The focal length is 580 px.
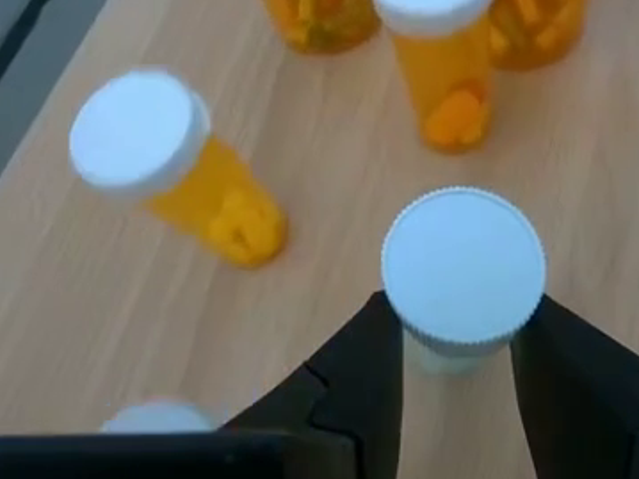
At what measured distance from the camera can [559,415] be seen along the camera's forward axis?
76 mm

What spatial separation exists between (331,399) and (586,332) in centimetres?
4.2

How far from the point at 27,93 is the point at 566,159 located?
1522 mm

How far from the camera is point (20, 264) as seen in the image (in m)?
0.210

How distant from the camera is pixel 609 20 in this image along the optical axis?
0.996 ft

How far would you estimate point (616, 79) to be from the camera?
0.958ft

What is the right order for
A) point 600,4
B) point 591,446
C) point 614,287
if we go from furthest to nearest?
point 600,4 > point 614,287 > point 591,446

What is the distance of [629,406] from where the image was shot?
0.060m

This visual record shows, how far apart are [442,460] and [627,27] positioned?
26.8 cm

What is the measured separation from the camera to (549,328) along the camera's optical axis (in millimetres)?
85

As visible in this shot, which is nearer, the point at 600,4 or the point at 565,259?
the point at 565,259

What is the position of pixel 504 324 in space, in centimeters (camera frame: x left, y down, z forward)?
(-2.8, 1.3, 8.4)

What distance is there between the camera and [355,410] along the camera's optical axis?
65 mm

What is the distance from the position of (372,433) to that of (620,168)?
26.3 cm

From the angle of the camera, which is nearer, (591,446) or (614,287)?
(591,446)

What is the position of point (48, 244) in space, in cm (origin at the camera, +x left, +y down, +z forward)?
(9.1, 0.2, 21.0)

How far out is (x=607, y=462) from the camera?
0.204 ft

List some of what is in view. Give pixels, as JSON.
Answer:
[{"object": "bottle", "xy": [461, 266]}]
